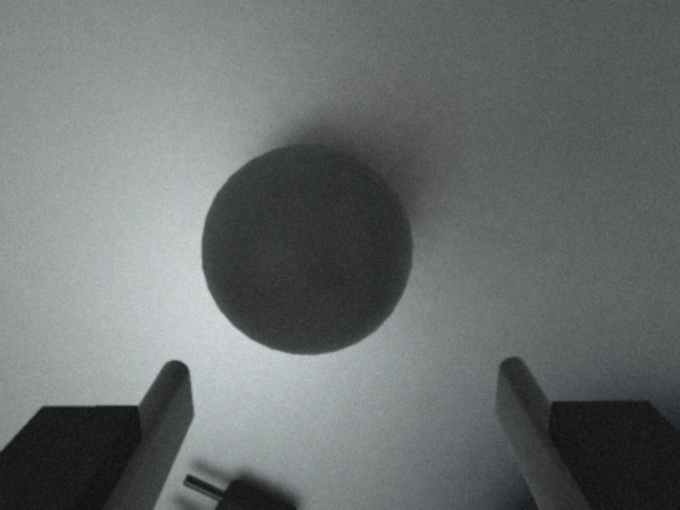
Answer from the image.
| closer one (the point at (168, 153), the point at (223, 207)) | The point at (223, 207) |
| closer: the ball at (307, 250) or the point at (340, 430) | The ball at (307, 250) |
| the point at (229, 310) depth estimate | 5.7 inches |
